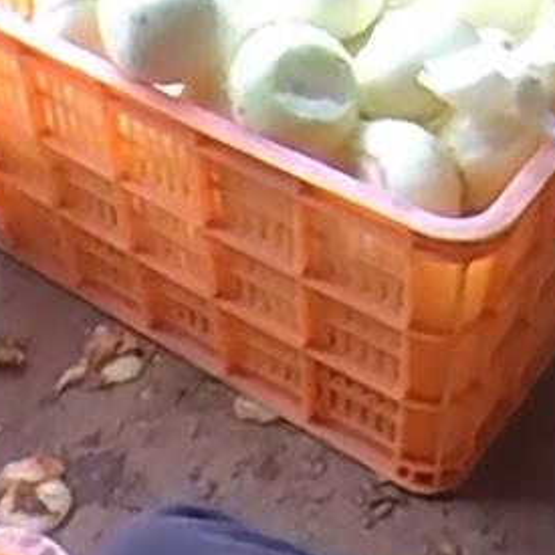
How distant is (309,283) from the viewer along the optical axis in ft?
2.711

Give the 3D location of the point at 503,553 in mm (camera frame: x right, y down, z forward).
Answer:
(167, 205, 883)

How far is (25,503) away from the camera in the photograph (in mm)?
919

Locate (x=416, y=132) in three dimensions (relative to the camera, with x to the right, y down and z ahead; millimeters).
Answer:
(92, -97, 784)

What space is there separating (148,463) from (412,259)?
0.337 metres

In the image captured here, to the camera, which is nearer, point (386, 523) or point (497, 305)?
point (497, 305)

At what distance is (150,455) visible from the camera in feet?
3.153

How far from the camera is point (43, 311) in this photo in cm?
105.7

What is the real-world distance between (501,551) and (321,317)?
8.78 inches

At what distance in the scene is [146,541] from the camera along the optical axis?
19.33 inches

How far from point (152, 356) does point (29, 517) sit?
17.9 cm

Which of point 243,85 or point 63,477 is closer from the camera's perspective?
point 243,85

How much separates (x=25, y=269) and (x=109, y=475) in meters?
0.242

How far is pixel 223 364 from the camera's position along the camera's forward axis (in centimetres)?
98.9

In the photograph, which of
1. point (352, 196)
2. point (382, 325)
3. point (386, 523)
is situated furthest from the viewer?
point (386, 523)

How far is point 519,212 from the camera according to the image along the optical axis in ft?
2.328

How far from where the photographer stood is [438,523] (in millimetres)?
902

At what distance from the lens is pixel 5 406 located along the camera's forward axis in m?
0.980

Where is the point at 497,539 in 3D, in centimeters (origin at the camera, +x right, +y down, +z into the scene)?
(16.4, 19.6, 88.9)

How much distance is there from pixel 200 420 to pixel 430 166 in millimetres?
329

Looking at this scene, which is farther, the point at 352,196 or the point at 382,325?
the point at 382,325

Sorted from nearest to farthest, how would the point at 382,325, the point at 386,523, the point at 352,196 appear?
1. the point at 352,196
2. the point at 382,325
3. the point at 386,523

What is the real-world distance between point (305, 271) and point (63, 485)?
10.90 inches
